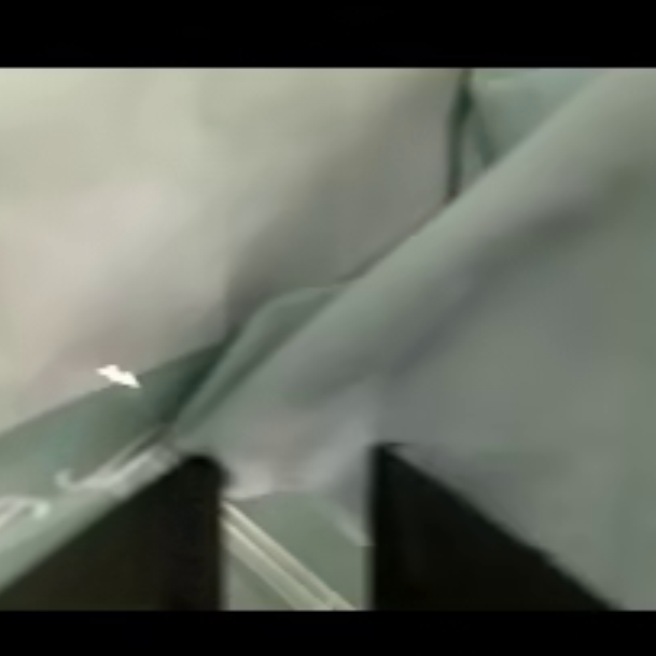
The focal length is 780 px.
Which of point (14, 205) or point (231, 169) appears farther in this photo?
point (231, 169)

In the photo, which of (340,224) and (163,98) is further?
(340,224)

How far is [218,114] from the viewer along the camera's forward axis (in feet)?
0.499

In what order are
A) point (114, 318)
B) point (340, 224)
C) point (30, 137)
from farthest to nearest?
point (340, 224) > point (114, 318) > point (30, 137)

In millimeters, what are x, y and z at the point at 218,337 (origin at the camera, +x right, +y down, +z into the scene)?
(-25, 2, 173)

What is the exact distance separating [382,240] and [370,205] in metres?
0.013

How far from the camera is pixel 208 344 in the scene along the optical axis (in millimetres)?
172

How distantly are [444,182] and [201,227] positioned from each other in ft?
0.267

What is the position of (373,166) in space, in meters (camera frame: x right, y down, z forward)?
(0.011, -0.039, 0.191)

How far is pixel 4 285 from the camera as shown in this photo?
0.132m

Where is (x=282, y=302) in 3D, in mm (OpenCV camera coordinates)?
(-11, -6, 184)

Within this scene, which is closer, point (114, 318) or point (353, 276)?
point (114, 318)

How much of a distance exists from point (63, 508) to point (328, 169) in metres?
0.094

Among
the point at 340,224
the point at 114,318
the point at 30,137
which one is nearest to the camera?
the point at 30,137

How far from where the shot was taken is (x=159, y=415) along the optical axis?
0.551 ft

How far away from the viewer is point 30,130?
0.414 ft

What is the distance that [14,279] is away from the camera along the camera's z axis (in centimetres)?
13.3

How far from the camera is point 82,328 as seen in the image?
0.146 metres

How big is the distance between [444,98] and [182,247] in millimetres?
85

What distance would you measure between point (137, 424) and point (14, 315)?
1.56 inches

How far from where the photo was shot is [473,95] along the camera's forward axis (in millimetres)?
207

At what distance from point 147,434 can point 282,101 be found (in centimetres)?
7.6

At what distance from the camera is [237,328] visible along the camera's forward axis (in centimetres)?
17.7
